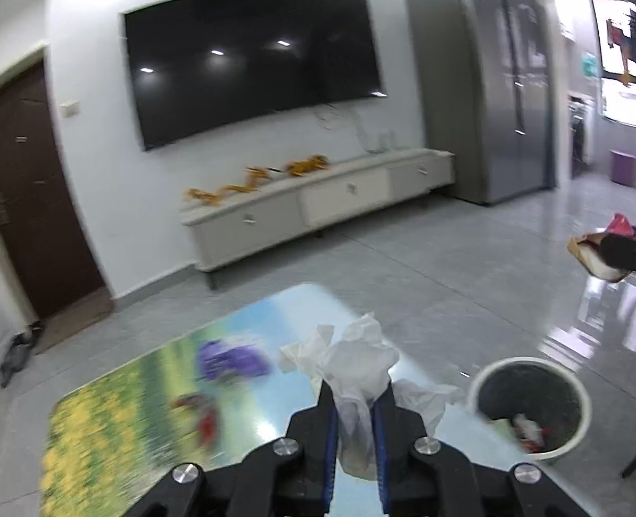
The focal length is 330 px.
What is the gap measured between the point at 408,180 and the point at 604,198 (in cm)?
185.8

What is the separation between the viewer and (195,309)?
5.175 feet

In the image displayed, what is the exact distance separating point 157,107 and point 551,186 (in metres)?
2.995

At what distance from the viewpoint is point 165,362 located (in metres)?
0.473

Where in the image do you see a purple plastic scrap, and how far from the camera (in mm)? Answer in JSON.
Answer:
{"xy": [233, 360], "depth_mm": 402}

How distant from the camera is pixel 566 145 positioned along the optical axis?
2.181m

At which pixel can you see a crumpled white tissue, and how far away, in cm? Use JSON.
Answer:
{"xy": [358, 365], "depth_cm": 11.1}

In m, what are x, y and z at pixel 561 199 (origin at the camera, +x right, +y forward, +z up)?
(1.892, 2.034, 0.531)

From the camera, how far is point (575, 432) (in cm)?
37.8

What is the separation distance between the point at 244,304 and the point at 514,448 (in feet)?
4.564

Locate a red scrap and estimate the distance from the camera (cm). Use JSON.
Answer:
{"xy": [201, 410], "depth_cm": 36.9}

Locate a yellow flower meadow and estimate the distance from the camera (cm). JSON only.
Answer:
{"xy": [95, 429], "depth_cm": 35.9}

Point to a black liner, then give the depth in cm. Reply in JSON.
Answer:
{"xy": [531, 408], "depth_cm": 55.4}

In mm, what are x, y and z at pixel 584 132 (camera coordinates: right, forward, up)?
(2761, 2453, 1488)

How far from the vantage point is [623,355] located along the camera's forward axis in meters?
0.699

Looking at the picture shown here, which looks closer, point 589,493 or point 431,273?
point 589,493

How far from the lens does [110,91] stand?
1370 mm

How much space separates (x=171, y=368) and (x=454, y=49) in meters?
2.321

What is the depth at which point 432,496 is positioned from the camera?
0.055 metres

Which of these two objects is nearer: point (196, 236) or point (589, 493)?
point (589, 493)

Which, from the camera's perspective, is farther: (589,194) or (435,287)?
(589,194)

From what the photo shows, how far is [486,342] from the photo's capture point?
957 millimetres
